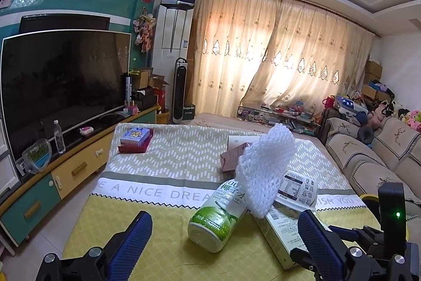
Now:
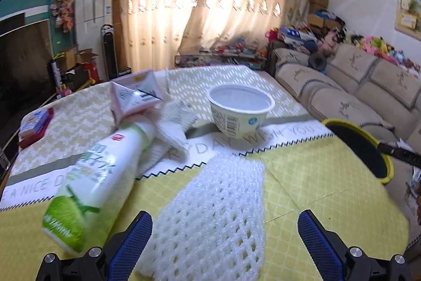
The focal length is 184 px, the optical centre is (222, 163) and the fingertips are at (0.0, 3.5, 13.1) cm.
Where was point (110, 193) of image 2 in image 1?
[242, 212]
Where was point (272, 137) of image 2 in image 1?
[326, 203]
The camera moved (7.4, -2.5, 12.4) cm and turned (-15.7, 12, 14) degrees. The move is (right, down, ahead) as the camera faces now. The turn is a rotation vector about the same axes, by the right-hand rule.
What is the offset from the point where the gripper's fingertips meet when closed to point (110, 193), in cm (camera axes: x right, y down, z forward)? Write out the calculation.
Match in image 1: (242, 212)
Lens distortion: too large to triangulate
Estimated depth ≈ 12.4 cm
Right of the camera ≈ -8.8 cm
Down from the camera ≈ 2.4 cm
From the fingertips = (right, down, depth) - fingertips = (-8.8, 2.4, 12.4) - (0.0, 3.5, 13.1) = (-8.8, -1.1, -0.7) cm
Would the fingertips close on that exact spot? no
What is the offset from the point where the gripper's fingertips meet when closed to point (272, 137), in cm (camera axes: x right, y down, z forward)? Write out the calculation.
Match in image 1: (326, 203)
Lens distortion: too large to triangulate
Estimated depth ≈ 26.1 cm
Right of the camera ≈ 7.2 cm
Down from the camera ≈ -3.8 cm
From the fingertips = (right, down, depth) - fingertips = (7.2, -3.8, 26.1) - (0.0, 3.5, 13.1) = (7.2, -7.3, 13.0) cm
Would the fingertips close on that exact spot? no
